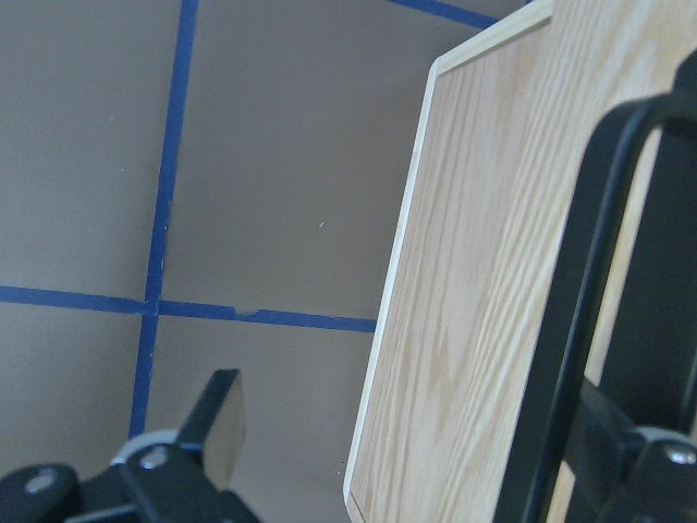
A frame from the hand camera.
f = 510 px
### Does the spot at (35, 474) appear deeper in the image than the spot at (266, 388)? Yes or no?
no

